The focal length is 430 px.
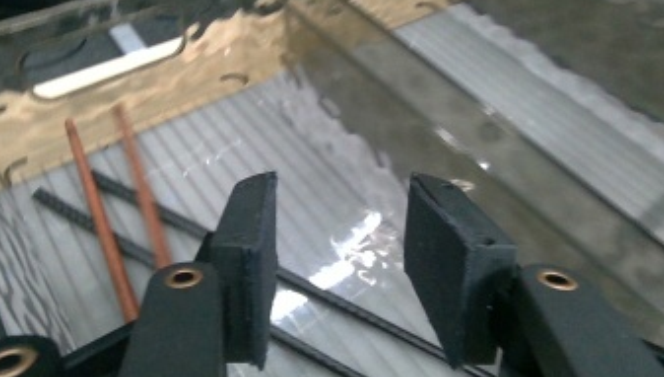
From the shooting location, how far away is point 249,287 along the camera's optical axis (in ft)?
0.244

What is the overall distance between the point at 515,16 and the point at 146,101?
10.31 inches

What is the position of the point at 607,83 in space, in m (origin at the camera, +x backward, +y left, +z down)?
(-0.287, -0.179, -0.068)

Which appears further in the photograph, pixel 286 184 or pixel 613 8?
pixel 613 8

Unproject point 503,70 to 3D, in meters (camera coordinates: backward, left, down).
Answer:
(-0.315, -0.123, -0.085)

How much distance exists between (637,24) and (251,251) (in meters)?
0.285

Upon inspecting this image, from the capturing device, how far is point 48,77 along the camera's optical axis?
0.681 ft

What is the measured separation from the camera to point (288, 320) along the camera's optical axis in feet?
0.626

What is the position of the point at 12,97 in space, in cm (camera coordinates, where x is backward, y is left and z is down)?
(-19.7, 15.5, -4.4)

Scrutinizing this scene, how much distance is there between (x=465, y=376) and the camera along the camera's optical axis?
0.611 feet

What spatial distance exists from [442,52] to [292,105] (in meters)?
0.139

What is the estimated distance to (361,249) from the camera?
21.5 cm

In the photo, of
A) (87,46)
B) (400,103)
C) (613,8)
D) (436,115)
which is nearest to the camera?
(400,103)

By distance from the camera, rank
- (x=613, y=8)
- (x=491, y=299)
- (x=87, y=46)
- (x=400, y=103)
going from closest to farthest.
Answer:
(x=491, y=299) < (x=400, y=103) < (x=87, y=46) < (x=613, y=8)

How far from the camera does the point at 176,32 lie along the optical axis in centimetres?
23.2

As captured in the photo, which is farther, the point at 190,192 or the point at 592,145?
the point at 592,145

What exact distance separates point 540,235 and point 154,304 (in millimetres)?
132

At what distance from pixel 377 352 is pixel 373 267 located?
0.131 ft

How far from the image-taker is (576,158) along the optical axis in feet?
0.893

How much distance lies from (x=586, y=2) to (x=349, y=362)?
0.257 metres

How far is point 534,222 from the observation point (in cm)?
15.0

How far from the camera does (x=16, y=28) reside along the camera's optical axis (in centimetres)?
17.9

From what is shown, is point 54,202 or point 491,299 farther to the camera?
point 54,202
